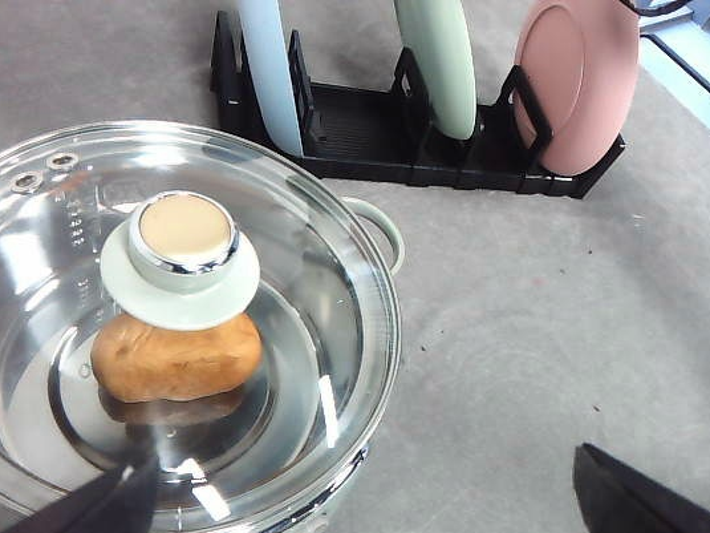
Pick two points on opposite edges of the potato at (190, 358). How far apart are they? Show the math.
Actual span ≈ 9.4 cm
Edges: (92, 358), (260, 358)
Span in pixels = 260 - 92 = 168 px
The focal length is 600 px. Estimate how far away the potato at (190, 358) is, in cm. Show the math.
Distance = focal length * actual span / span in pixels = 600 * 9.4 / 168 = 33.6 cm
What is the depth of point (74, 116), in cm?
53.3
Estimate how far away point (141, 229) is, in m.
0.26
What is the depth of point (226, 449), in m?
0.39
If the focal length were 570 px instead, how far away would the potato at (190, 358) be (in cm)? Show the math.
Distance = focal length * actual span / span in pixels = 570 * 9.4 / 168 = 31.9 cm
